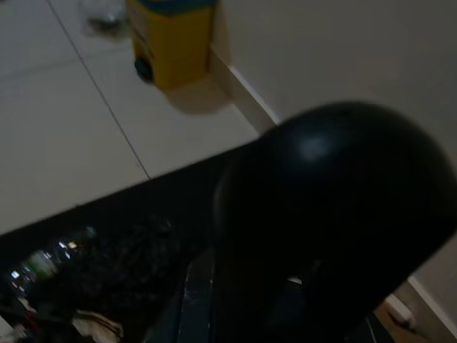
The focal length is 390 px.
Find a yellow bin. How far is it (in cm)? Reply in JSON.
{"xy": [171, 11], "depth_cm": 96.4}
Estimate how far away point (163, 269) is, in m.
0.719
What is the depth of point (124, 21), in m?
1.276
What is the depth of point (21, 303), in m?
0.747
